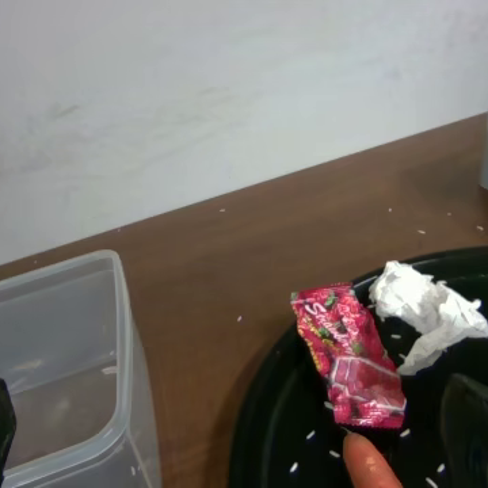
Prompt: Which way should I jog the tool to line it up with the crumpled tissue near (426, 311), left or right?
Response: right

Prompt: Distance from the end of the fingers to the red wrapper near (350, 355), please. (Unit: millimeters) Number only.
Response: 232

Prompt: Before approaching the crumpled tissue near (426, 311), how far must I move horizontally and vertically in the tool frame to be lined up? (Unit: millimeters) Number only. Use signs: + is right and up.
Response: [141, -109]

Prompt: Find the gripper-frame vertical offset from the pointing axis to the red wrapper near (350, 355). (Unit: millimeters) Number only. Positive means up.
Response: -132

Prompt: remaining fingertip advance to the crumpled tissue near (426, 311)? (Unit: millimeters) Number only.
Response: 192

